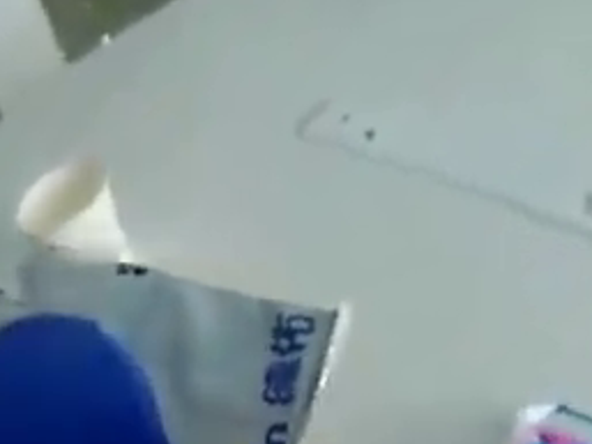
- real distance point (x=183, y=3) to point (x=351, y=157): 54.7 centimetres.
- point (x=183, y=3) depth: 77.4 centimetres.
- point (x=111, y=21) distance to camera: 294.3 centimetres.
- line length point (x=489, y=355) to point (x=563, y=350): 4.8 centimetres.
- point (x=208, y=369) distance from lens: 14.6 centimetres.
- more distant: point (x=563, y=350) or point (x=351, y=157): Point (x=351, y=157).
